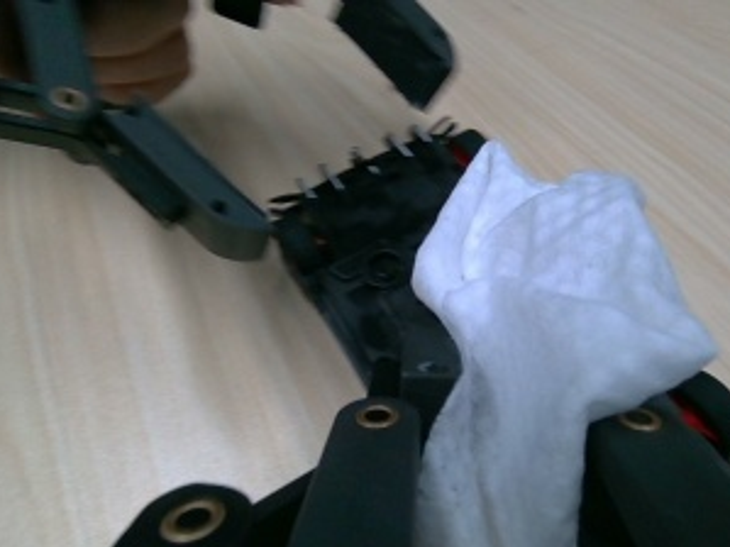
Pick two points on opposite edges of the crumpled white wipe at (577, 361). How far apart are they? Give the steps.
True span ≈ 3.4 cm
Edges: (461, 364), (708, 359)
Span in pixels = sqrt((708 - 461)^2 + (364 - 359)^2) = 247 px
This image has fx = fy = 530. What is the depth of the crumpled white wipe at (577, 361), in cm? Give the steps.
Distance = focal length * true span / span in pixels = 530 * 3.4 / 247 = 7.3 cm
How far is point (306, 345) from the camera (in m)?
0.158
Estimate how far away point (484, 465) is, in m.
0.075
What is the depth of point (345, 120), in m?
0.230
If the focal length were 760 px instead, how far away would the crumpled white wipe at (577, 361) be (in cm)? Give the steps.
Distance = focal length * true span / span in pixels = 760 * 3.4 / 247 = 10.5 cm
